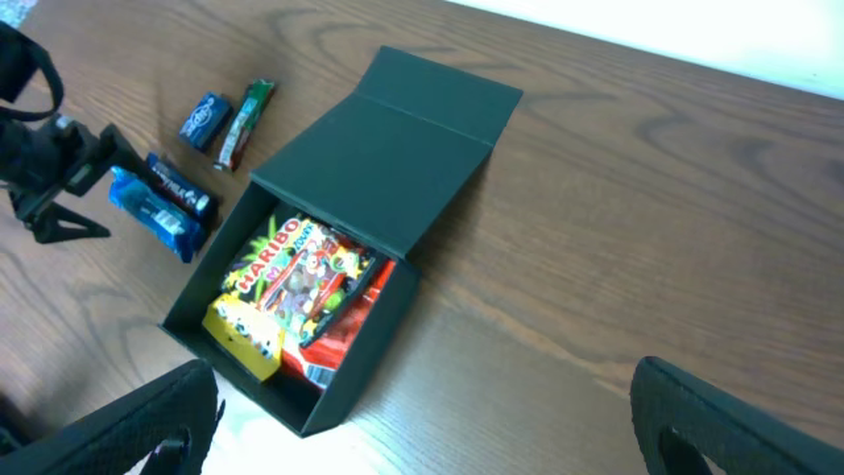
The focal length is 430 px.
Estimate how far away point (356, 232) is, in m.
0.411
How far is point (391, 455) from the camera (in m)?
0.424
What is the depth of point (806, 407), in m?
0.354
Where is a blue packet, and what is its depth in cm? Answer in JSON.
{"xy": [133, 197], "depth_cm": 54.6}
